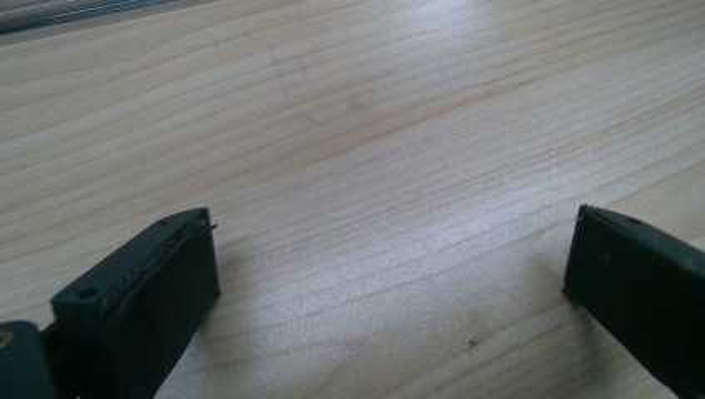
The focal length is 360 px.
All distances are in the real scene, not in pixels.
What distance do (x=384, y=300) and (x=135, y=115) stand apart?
0.346 feet

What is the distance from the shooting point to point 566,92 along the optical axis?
12.7 cm

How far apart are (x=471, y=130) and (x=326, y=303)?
7.3 centimetres

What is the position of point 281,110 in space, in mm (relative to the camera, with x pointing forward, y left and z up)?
(125, 25, 31)

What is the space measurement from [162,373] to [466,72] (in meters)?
0.128

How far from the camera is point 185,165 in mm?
116

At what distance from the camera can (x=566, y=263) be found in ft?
0.328

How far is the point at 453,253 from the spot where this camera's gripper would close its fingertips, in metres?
0.023

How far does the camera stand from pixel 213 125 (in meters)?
0.123

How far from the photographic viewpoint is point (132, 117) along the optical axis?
4.91 inches

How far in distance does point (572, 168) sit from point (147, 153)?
137 mm

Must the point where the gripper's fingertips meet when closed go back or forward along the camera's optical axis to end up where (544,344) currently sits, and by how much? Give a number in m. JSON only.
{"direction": "back", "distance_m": 0.023}

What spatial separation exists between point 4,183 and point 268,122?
0.280 feet

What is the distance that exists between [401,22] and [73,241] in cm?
13.7

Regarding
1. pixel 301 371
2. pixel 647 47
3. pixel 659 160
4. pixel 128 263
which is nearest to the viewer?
pixel 128 263

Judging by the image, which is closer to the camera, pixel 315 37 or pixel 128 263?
pixel 128 263

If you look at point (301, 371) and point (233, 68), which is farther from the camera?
point (233, 68)

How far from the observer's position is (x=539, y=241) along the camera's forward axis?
103 millimetres

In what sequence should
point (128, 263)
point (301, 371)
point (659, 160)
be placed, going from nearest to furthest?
point (128, 263) < point (301, 371) < point (659, 160)

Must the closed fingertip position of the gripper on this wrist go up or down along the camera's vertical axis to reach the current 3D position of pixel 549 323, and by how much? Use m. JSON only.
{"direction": "down", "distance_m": 0.025}

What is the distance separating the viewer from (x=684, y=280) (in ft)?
0.197

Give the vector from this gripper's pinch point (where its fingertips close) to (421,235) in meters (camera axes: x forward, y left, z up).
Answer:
(-0.009, -0.010, -0.003)

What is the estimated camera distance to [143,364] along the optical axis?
0.060 m

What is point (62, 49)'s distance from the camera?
0.457 ft

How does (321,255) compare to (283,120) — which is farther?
(283,120)

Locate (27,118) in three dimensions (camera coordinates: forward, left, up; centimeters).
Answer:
(12.5, 11.4, 2.8)

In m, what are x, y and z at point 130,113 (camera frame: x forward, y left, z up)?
(0.126, 0.078, 0.030)
